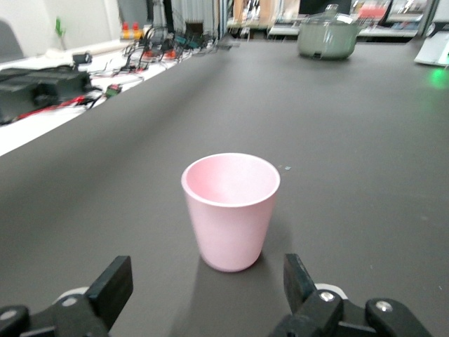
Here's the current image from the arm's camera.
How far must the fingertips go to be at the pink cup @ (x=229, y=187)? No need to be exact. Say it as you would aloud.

four inches

